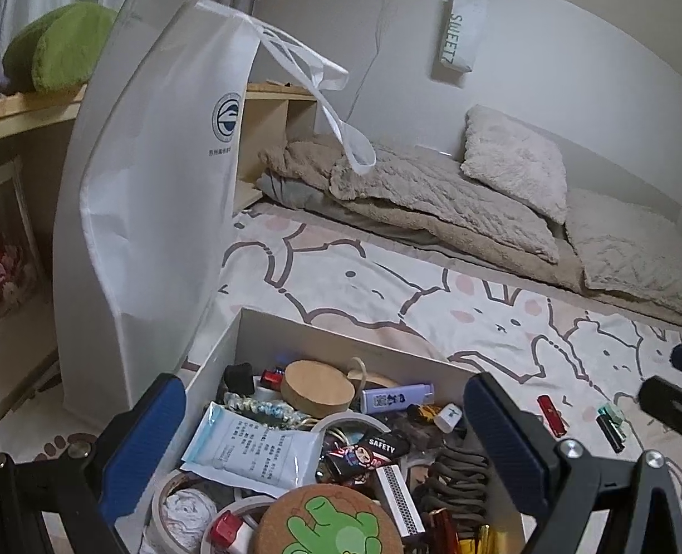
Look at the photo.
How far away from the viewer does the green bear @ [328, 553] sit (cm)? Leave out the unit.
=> 15.3
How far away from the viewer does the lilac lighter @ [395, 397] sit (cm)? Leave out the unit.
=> 31.4
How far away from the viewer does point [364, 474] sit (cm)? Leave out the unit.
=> 23.0
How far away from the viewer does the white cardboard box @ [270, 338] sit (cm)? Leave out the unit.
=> 32.7
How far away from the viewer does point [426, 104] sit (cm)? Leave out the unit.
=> 109.6
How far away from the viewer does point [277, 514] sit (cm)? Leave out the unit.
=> 16.4
